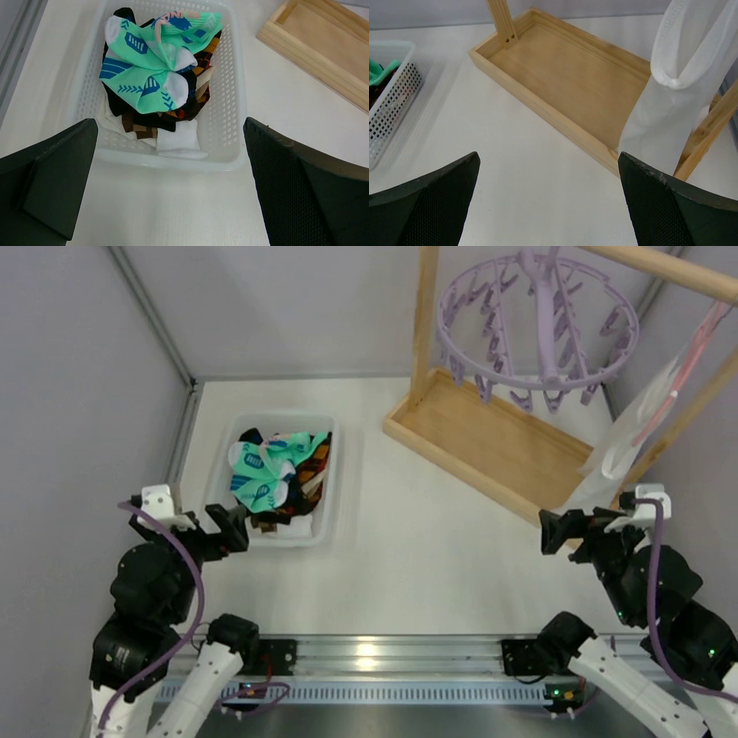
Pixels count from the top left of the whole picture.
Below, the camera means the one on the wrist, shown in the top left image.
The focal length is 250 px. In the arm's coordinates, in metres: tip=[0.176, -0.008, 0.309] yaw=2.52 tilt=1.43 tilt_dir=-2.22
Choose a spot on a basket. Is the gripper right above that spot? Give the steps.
Basket: pixel (227, 156)
Going straight down, the gripper lands at: (138, 201)
Gap right in the image ≈ 0.126 m
Gap up in the image ≈ 0.054 m
Image right, in the arm's axes = (cos(yaw), sin(yaw)) = (cos(2.52), sin(2.52)) = (-0.813, 0.582)
Image up, in the arm's axes = (-sin(yaw), cos(yaw)) = (-0.582, -0.813)
Move = gap right * image right + gap up * image up = 0.126 * (-0.813, 0.582) + 0.054 * (-0.582, -0.813) = (-0.134, 0.029) m
Target = tip + move = (0.176, -0.008) + (-0.134, 0.029) = (0.042, 0.021) m
Length of the move = sqrt((-0.134)^2 + 0.029^2) = 0.137 m
Lined up (within 0.02 m)? 0.137 >= 0.02, so no
